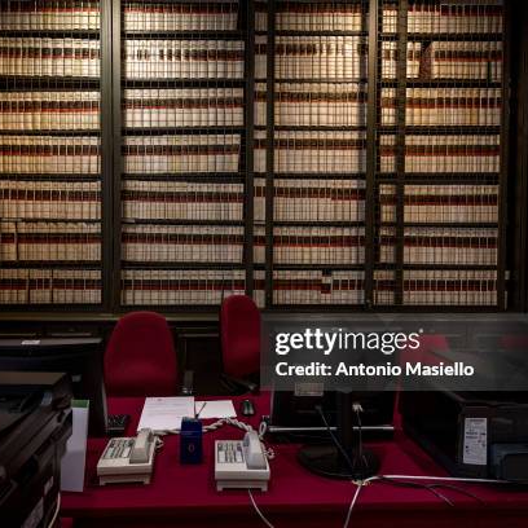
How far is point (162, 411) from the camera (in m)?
2.04
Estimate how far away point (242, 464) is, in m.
1.42
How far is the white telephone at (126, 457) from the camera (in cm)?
146.4
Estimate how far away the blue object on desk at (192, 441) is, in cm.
159.4
